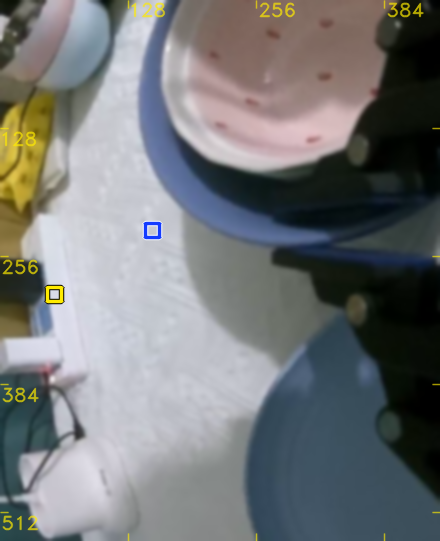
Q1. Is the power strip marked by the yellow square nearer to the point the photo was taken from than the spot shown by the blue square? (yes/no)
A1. no

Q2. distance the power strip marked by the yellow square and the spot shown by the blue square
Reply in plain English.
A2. The direct distance between the power strip marked by the yellow square and the spot shown by the blue square works out to 5.9 inches.

